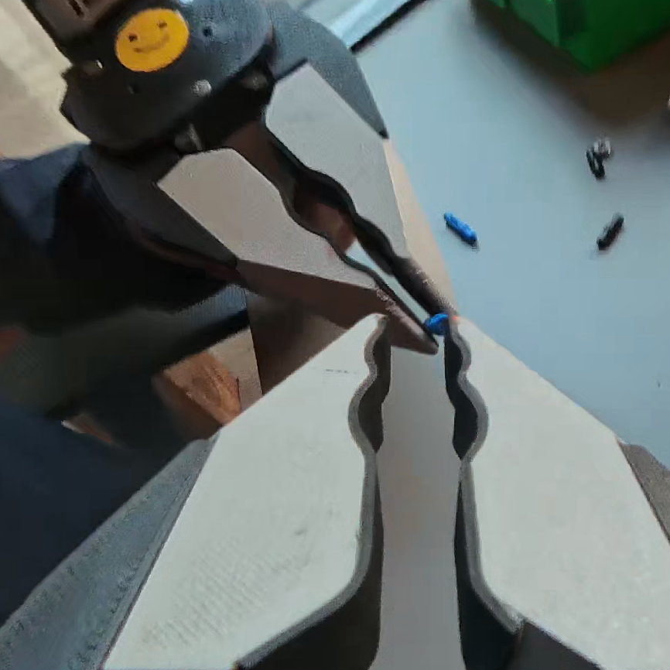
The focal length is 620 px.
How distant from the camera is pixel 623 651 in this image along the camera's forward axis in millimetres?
60

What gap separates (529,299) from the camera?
0.262 m

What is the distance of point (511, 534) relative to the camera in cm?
7.5

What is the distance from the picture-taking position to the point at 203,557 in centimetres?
7.7

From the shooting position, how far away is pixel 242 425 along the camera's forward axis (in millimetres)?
101

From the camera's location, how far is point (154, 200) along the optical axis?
209 millimetres

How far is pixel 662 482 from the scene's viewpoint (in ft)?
0.267

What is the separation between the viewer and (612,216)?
270mm
